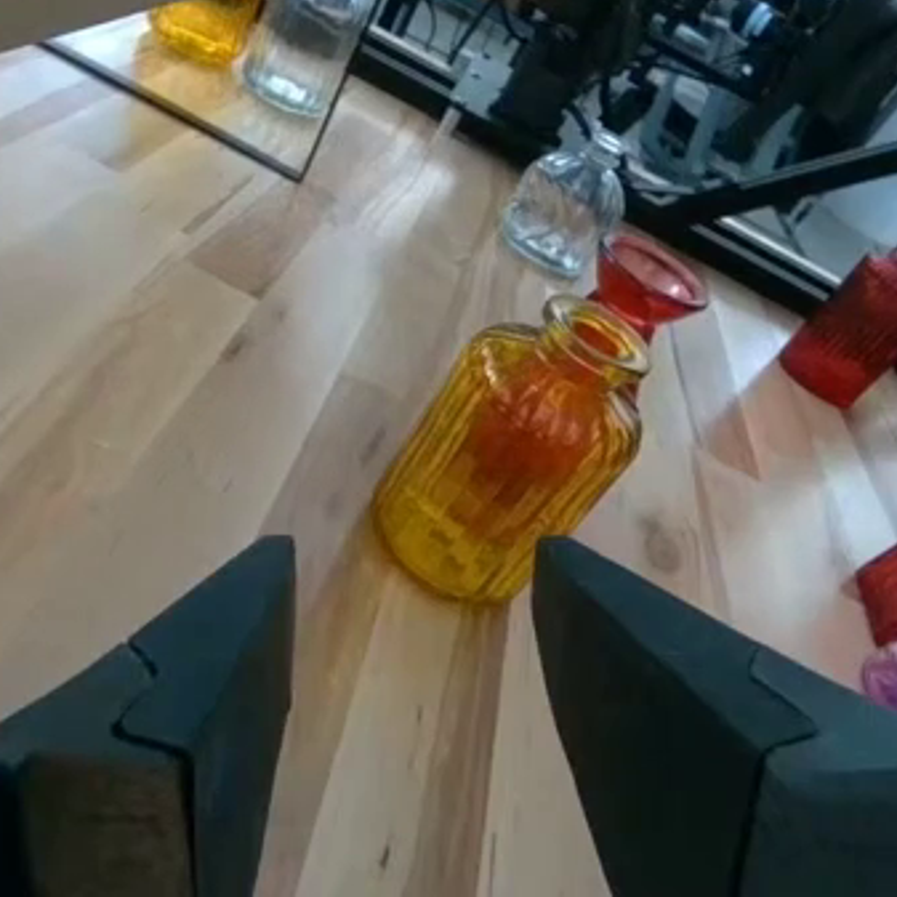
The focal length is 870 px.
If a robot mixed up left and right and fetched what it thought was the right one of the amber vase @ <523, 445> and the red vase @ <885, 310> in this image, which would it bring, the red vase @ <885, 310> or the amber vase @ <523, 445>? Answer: the amber vase
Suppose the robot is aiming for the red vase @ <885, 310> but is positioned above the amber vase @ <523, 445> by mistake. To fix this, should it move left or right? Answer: right
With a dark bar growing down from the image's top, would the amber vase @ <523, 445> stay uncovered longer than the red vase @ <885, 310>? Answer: yes
